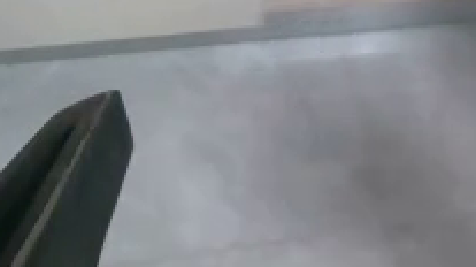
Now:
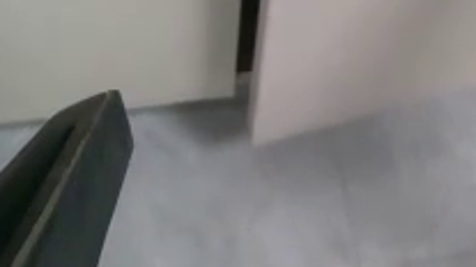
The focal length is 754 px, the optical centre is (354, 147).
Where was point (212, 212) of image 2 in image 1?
[239, 143]
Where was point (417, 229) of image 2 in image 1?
[436, 162]
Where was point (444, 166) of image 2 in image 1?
[463, 104]
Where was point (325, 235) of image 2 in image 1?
[347, 166]
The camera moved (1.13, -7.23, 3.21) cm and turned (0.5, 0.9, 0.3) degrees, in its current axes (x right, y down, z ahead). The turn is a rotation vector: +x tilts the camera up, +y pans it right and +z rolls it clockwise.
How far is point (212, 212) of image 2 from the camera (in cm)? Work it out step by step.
Same point in image 1: (239, 143)
Lens distortion: small
With the camera's turn undone = (239, 143) rotated by (-0.5, -0.9, -0.3) degrees = (227, 150)
Parallax in y = 150 - 212 = -62 px
Pixels from centre = 150 - 147 = 3 px
Depth = (focal length * move down - pixels from centre * move ahead) / parallax = (754 * (-7.23) - 3 * 3.21) / (-62) = (-5451.42 - 9.63) / (-62) = -5461.05 / (-62) = 88.1 cm
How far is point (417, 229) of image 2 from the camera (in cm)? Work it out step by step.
Same point in image 1: (436, 162)
Lens distortion: small
With the camera's turn undone = (436, 162) rotated by (-0.5, -0.9, -0.3) degrees = (424, 168)
Parallax in y = 168 - 229 = -61 px
Pixels from centre = 168 - 147 = 21 px
Depth = (focal length * move down - pixels from centre * move ahead) / parallax = (754 * (-7.23) - 21 * 3.21) / (-61) = (-5451.42 - 67.41) / (-61) = -5518.83 / (-61) = 90.5 cm
